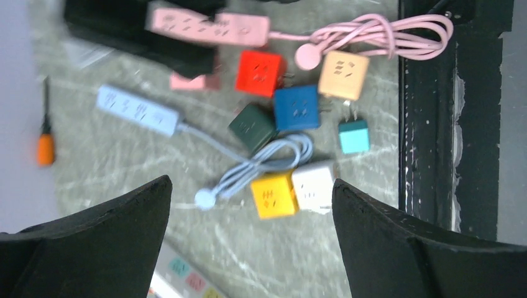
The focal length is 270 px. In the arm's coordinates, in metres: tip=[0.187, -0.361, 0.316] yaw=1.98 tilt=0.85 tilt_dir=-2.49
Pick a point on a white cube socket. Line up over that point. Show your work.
White cube socket: at (315, 175)
Going straight down, the gripper lands at: (307, 149)
Offset right in the picture: about 0.017 m
Offset up in the picture: about -0.034 m
Picture right, in the arm's axes = (cos(yaw), sin(yaw)) = (cos(1.98), sin(1.98)) = (-0.398, 0.917)
Picture up, in the arm's axes = (-sin(yaw), cos(yaw)) = (-0.917, -0.398)
Move = offset right * picture right + offset up * picture up = 0.017 * (-0.398, 0.917) + (-0.034) * (-0.917, -0.398) = (0.024, 0.029) m
Target = tip + move = (0.187, -0.361) + (0.024, 0.029) = (0.211, -0.332) m
Length of the move = sqrt(0.024^2 + 0.029^2) = 0.038 m
Lined up before the move (within 0.02 m)? 0.038 >= 0.02, so no
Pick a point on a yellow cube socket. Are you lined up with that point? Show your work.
Yellow cube socket: at (271, 187)
Going straight down, the gripper lands at: (307, 149)
Offset right in the picture: about -0.045 m
Offset up in the picture: about -0.054 m
Picture right, in the arm's axes = (cos(yaw), sin(yaw)) = (cos(1.98), sin(1.98)) = (-0.398, 0.917)
Picture up, in the arm's axes = (-sin(yaw), cos(yaw)) = (-0.917, -0.398)
Move = offset right * picture right + offset up * picture up = -0.045 * (-0.398, 0.917) + (-0.054) * (-0.917, -0.398) = (0.067, -0.020) m
Target = tip + move = (0.187, -0.361) + (0.067, -0.020) = (0.254, -0.381) m
Length of the move = sqrt(0.067^2 + (-0.020)^2) = 0.070 m
Lined up (within 0.02 m)? 0.070 >= 0.02, so no
